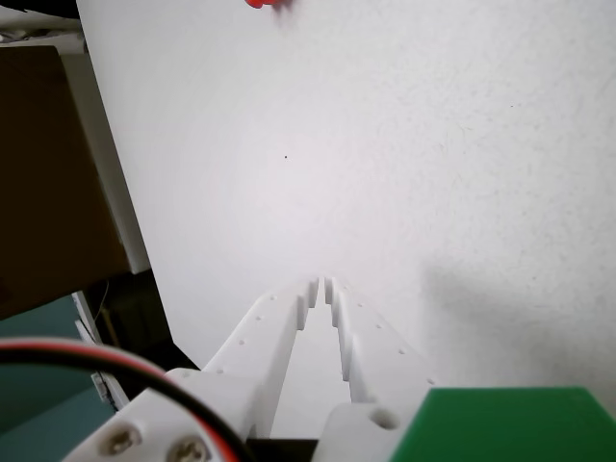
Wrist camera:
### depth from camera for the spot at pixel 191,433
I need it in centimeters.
6.3 cm

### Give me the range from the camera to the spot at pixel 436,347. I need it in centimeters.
14.9 cm

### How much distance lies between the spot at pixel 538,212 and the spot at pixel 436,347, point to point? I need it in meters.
0.075 m

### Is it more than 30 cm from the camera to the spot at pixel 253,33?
no

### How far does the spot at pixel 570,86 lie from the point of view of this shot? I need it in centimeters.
8.7 cm

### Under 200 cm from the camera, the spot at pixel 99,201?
yes

